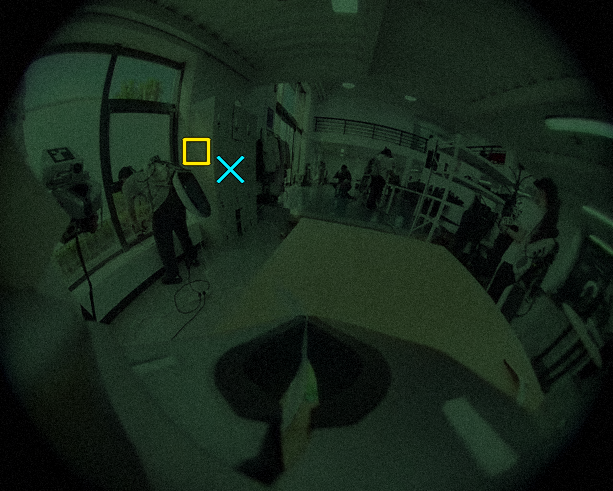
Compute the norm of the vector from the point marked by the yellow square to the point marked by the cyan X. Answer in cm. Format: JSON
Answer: {"estimate_cm": 45}
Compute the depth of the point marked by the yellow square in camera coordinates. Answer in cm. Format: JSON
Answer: {"estimate_cm": 122}
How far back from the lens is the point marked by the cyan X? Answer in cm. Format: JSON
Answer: {"estimate_cm": 153}
